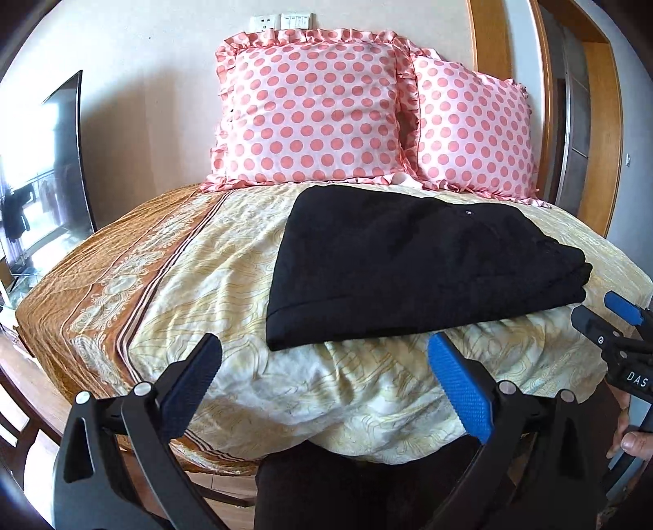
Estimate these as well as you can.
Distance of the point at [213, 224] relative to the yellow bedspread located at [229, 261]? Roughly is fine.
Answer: about 5 inches
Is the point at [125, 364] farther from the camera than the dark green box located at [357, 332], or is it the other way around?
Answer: no dark green box in this image
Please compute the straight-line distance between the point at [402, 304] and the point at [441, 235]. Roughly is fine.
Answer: about 4 inches
